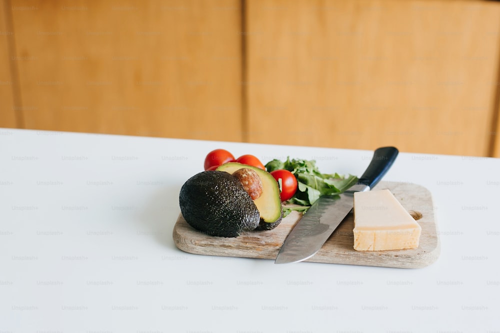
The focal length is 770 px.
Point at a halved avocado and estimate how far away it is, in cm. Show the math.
Location: (266, 197)
Opposite edges: (235, 162), (279, 221)
Size in the image = √((279 - 235)² + (221 - 162)²) = 74 px
Physical size ≈ 9.0 cm
Depth = focal length × physical size / size in the image = 770 × 9.0 / 74 = 93.6 cm
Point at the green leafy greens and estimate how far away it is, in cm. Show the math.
Location: (310, 182)
Opposite edges: (267, 171), (346, 189)
Size in the image = √((346 - 267)² + (189 - 171)²) = 81 px
Physical size ≈ 10.8 cm
Depth = focal length × physical size / size in the image = 770 × 10.8 / 81 = 102.7 cm
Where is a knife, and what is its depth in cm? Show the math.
Location: (331, 211)
Opposite edges: (274, 262), (396, 149)
Size in the image = √((396 - 274)² + (262 - 149)²) = 166 px
Physical size ≈ 20.5 cm
Depth = focal length × physical size / size in the image = 770 × 20.5 / 166 = 95.1 cm
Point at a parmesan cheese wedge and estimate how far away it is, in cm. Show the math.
Location: (383, 222)
Opposite edges: (354, 202), (418, 246)
Size in the image = √((418 - 354)² + (246 - 202)²) = 78 px
Physical size ≈ 8.8 cm
Depth = focal length × physical size / size in the image = 770 × 8.8 / 78 = 86.9 cm
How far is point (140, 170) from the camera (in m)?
1.109
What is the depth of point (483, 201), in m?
1.022
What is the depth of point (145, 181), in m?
1.075
